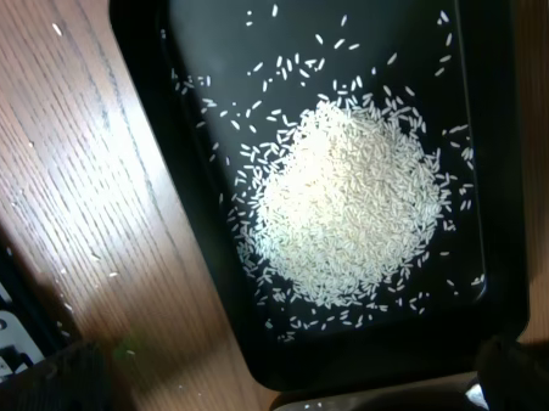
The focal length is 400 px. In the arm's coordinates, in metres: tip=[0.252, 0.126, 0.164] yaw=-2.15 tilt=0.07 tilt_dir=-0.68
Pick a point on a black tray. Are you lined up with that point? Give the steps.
Black tray: pixel (412, 345)
Going straight down, the gripper lands at: (285, 172)
Gap right in the picture ~ 0.096 m
Gap up in the picture ~ -0.131 m
Picture right, in the arm's axes = (cos(yaw), sin(yaw)) = (cos(-2.15), sin(-2.15)) = (-0.547, -0.837)
Picture up, in the arm's axes = (-sin(yaw), cos(yaw)) = (0.837, -0.547)
Move = gap right * picture right + gap up * picture up = 0.096 * (-0.547, -0.837) + (-0.131) * (0.837, -0.547) = (-0.162, -0.009) m
New position = tip + move = (0.252, 0.126) + (-0.162, -0.009) = (0.090, 0.117) m
Distance to move = sqrt((-0.162)**2 + (-0.009)**2) = 0.162 m
Lined up (within 0.02 m)? 0.162 >= 0.02, so no
